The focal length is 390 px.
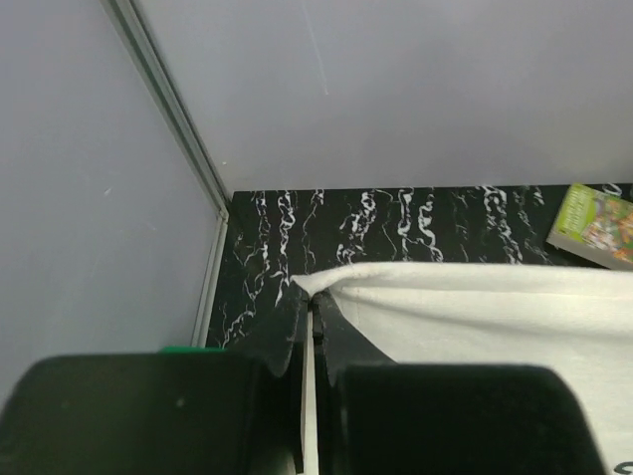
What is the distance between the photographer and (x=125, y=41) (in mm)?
478

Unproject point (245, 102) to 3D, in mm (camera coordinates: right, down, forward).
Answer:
(-109, -207, 594)

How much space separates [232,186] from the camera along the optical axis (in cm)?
78.3

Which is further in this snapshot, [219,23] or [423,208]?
[423,208]

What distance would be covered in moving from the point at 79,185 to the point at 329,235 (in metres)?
0.42

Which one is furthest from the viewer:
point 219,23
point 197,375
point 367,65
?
point 367,65

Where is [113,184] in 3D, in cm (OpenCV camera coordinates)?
(-24.3, -6.3, 46.3)

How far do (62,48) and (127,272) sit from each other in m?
0.26

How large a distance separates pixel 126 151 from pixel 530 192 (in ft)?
2.25

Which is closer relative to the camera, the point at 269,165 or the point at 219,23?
the point at 219,23

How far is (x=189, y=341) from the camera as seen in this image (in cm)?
66.7

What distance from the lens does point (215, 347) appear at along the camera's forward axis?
0.63 meters

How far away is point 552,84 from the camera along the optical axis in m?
0.55

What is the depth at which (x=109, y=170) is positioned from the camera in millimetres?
457

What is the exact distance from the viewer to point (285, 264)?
696 mm

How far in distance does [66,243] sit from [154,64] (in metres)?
0.28

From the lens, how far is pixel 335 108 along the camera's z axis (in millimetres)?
599

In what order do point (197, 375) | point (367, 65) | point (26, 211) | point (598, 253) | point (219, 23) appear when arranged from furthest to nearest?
point (598, 253) → point (367, 65) → point (219, 23) → point (26, 211) → point (197, 375)

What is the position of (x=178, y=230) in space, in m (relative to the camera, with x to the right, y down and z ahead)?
(-0.222, -0.011, 0.626)

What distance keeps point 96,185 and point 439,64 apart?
0.46 m

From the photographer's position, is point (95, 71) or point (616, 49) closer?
point (95, 71)

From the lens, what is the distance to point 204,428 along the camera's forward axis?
31 mm

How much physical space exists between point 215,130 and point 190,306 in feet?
0.99
